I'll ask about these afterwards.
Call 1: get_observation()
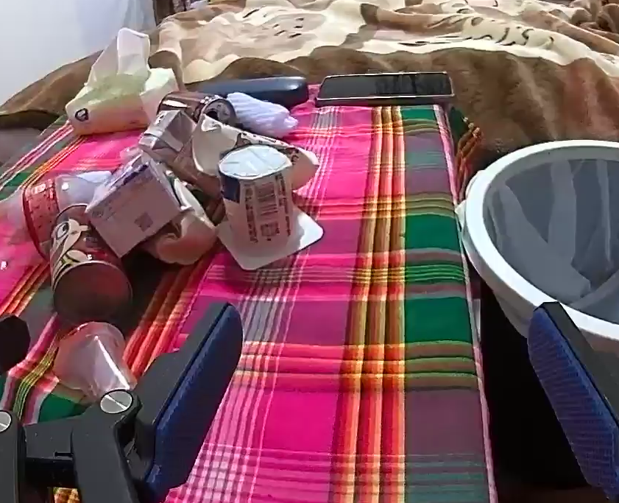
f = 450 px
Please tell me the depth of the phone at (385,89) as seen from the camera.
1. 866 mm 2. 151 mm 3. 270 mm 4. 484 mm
4
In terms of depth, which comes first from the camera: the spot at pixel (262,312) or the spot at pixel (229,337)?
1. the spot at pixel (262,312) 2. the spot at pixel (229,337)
2
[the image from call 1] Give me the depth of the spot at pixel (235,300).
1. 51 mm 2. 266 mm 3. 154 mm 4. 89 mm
2
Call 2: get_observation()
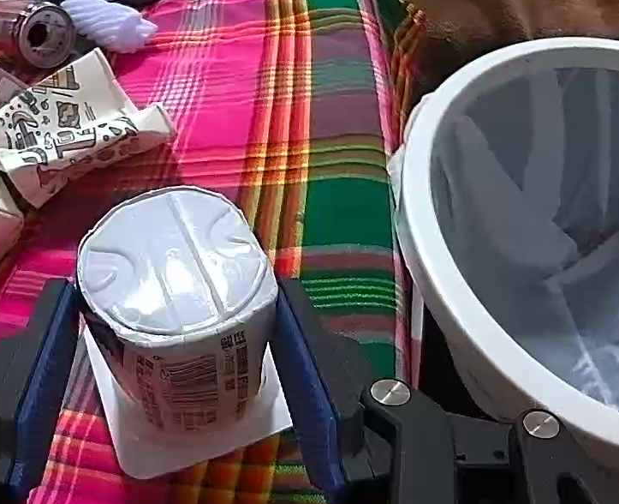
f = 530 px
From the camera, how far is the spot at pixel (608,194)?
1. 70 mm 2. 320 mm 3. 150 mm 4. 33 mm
2
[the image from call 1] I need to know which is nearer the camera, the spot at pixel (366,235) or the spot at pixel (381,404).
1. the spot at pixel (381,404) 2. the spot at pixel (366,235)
1
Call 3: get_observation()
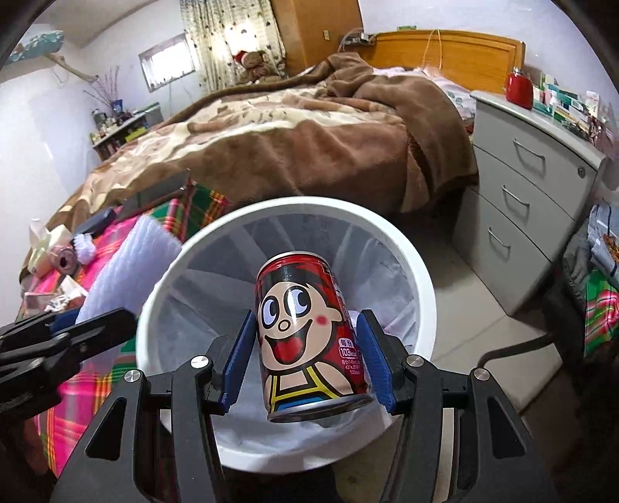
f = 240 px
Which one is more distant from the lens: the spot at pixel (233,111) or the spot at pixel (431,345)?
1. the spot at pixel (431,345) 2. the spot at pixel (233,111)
2
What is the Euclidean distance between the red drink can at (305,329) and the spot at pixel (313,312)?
9 mm
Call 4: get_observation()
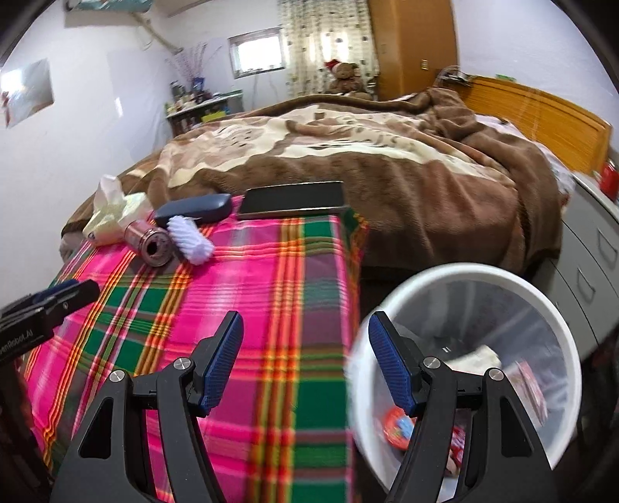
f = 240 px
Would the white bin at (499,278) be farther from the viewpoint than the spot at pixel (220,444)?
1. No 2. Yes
2
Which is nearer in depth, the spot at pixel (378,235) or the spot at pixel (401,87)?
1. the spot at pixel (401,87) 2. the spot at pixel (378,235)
2
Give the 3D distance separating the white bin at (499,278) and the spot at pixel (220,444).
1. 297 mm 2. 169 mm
1
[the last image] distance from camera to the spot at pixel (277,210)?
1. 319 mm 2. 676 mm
1
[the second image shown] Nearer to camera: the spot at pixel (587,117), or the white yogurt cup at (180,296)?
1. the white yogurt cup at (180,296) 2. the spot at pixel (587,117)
1
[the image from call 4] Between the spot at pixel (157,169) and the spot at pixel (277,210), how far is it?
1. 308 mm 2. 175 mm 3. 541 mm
3
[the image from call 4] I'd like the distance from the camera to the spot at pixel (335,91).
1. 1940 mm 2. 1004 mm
1
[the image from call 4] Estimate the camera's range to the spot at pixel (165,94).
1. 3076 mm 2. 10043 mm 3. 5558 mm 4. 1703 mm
4
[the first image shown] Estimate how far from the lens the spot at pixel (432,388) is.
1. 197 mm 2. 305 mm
1
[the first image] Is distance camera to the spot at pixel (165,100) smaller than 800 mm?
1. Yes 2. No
1
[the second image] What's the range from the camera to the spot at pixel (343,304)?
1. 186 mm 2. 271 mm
1
